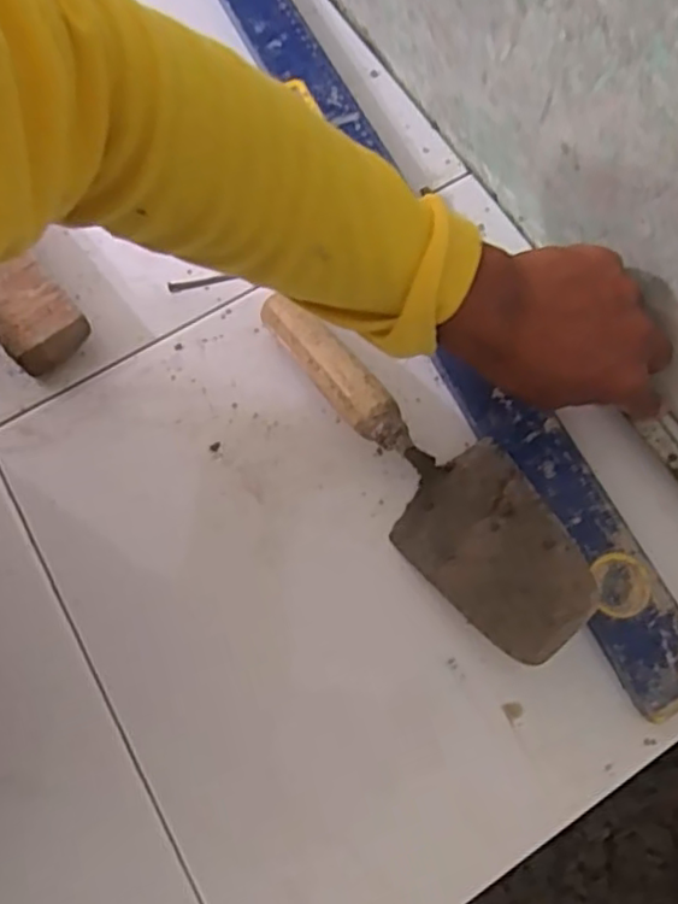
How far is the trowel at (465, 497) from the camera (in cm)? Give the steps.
Opposite edges: (262, 305), (583, 626)
Physical size ≈ 28.3 cm
Size in the image = √((583 - 262)² + (626 - 305)²) = 454 px
Focal length ≈ 750 px
Distance = focal length · physical size / size in the image = 750 · 28.3 / 454 = 46.8 cm
